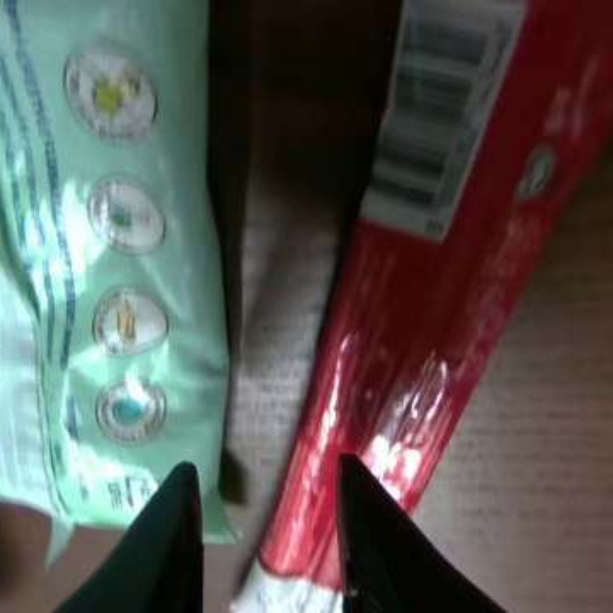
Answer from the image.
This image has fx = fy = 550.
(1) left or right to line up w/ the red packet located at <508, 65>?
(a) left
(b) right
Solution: (b)
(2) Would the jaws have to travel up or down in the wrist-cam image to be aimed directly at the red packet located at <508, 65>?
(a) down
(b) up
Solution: (b)
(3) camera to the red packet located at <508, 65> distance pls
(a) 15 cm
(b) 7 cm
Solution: (b)
